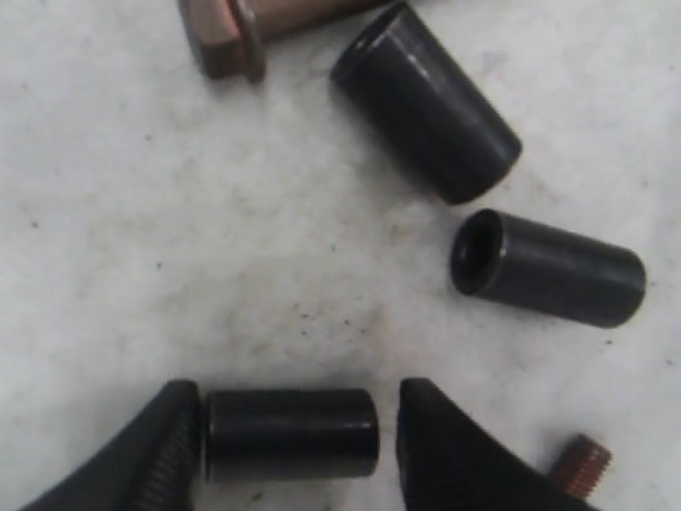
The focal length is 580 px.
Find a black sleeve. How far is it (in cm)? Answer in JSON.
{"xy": [291, 435], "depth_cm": 11.6}
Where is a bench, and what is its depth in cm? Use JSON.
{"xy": [63, 179], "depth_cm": 10.8}
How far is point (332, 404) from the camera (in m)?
0.118
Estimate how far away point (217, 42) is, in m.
0.093
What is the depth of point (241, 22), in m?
0.093
